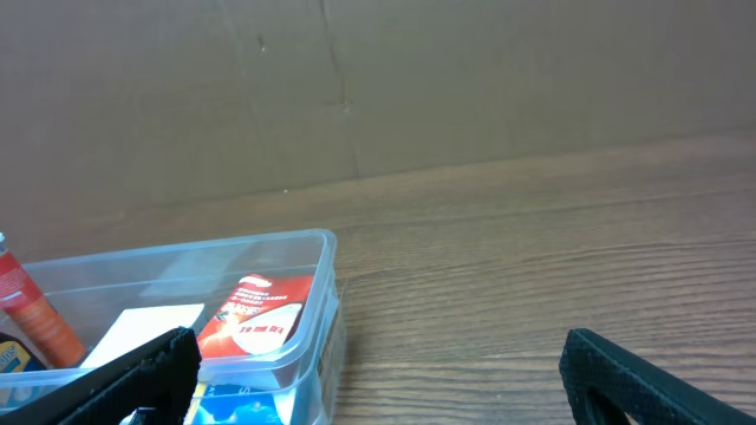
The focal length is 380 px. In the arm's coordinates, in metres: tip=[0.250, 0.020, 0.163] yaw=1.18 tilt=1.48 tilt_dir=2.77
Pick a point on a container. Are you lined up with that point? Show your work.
Container: pixel (184, 273)
Spot straight below the gripper: below the image
Gap right in the image ≈ -0.194 m
Gap up in the image ≈ 0.204 m
Image right, in the arm's axes = (cos(yaw), sin(yaw)) = (cos(1.18), sin(1.18)) = (0.381, 0.925)
Image up, in the arm's axes = (-sin(yaw), cos(yaw)) = (-0.925, 0.381)
Move = gap right × image right + gap up × image up = -0.194 × (0.381, 0.925) + 0.204 × (-0.925, 0.381) = (-0.263, -0.102) m
Target = tip + move = (0.250, 0.020) + (-0.263, -0.102) = (-0.013, -0.082) m
Distance to move = √((-0.263)² + (-0.102)²) = 0.282 m
Lined up (within 0.02 m)? 0.282 ≥ 0.02, so no
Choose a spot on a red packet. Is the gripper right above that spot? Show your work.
Red packet: pixel (251, 326)
Spot straight below the gripper: below the image
Gap right in the image ≈ -0.112 m
Gap up in the image ≈ 0.132 m
Image right, in the arm's axes = (cos(yaw), sin(yaw)) = (cos(1.18), sin(1.18)) = (0.381, 0.925)
Image up, in the arm's axes = (-sin(yaw), cos(yaw)) = (-0.925, 0.381)
Move = gap right × image right + gap up × image up = -0.112 × (0.381, 0.925) + 0.132 × (-0.925, 0.381) = (-0.165, -0.053) m
Target = tip + move = (0.250, 0.020) + (-0.165, -0.053) = (0.085, -0.033) m
Distance to move = √((-0.165)² + (-0.053)²) = 0.173 m
Lined up (within 0.02 m)? 0.173 ≥ 0.02, so no
